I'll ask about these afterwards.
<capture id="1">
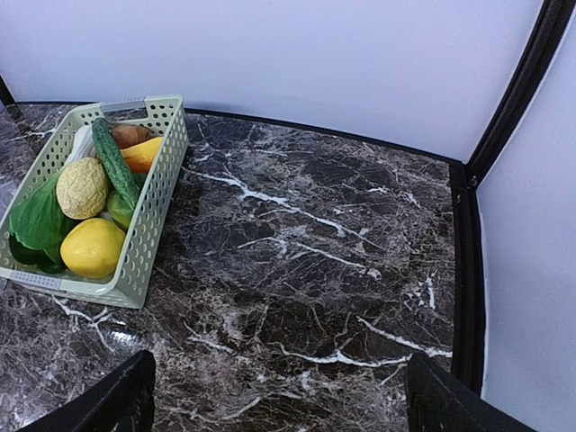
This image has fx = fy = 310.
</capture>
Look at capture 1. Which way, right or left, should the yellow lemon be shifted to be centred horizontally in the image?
right
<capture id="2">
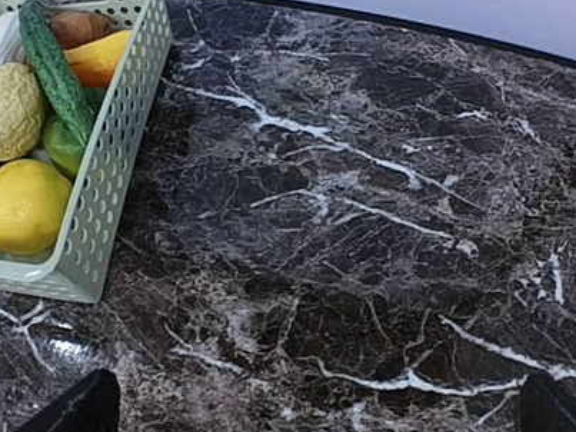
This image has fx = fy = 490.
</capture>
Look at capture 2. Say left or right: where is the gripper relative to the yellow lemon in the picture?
right
